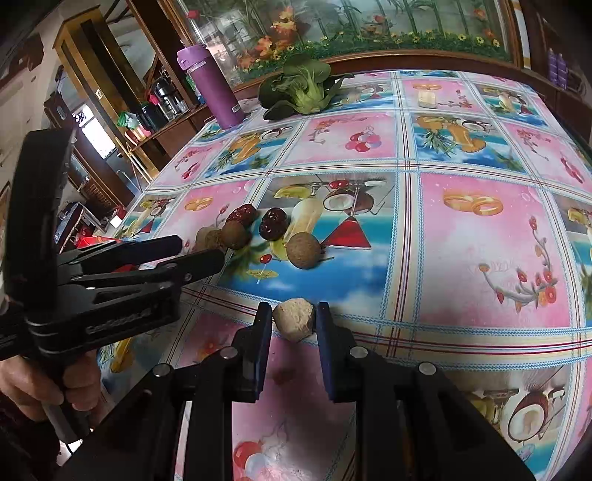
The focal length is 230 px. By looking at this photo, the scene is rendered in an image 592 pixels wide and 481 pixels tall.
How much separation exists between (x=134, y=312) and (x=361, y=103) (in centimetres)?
37.6

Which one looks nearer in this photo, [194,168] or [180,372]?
[180,372]

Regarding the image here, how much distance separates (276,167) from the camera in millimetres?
242

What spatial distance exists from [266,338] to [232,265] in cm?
9.4

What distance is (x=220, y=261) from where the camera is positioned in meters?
0.158

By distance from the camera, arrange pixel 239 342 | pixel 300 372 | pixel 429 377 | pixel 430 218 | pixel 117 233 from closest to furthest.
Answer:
1. pixel 429 377
2. pixel 239 342
3. pixel 300 372
4. pixel 430 218
5. pixel 117 233

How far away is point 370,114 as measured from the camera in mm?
257

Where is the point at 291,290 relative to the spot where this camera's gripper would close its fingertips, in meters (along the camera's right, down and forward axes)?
(-0.002, -0.011, 0.016)

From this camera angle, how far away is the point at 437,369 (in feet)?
0.205

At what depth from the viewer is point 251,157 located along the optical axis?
0.937 ft

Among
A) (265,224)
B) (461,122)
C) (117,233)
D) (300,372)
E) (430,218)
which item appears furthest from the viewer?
(117,233)

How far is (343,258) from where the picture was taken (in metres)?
0.146

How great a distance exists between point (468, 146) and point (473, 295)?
167mm

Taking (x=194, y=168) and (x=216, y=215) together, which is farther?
(x=194, y=168)

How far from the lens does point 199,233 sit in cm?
17.5

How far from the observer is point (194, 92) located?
1.138m

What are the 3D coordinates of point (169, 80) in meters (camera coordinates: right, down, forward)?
(-0.942, -1.294, 1.177)

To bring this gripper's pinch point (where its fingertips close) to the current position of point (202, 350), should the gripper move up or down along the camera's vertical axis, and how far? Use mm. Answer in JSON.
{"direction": "down", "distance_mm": 33}

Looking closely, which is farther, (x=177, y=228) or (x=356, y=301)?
(x=177, y=228)

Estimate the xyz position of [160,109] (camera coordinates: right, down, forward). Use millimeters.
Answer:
(-996, -1051, 1244)

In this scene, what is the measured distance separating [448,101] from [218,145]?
406 mm

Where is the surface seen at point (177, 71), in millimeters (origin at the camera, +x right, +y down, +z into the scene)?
(-761, -1166, 996)

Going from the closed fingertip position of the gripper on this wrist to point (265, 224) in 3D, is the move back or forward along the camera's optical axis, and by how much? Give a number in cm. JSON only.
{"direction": "forward", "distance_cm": 4.0}

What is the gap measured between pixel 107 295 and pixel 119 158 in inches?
188.10

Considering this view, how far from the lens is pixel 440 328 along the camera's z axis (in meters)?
0.097

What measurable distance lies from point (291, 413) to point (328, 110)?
380mm

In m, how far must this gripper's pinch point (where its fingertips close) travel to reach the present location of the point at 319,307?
0.022
